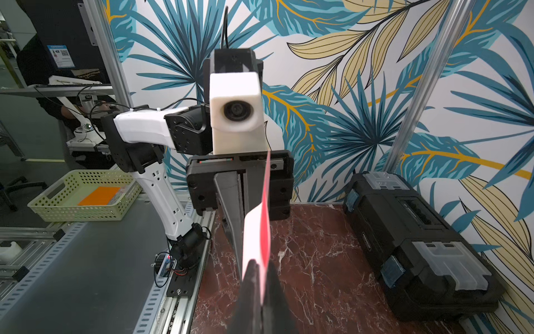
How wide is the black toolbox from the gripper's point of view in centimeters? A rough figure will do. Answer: 25
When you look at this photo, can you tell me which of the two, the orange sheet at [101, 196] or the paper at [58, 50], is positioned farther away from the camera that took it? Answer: orange sheet
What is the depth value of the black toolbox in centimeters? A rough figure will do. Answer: 41
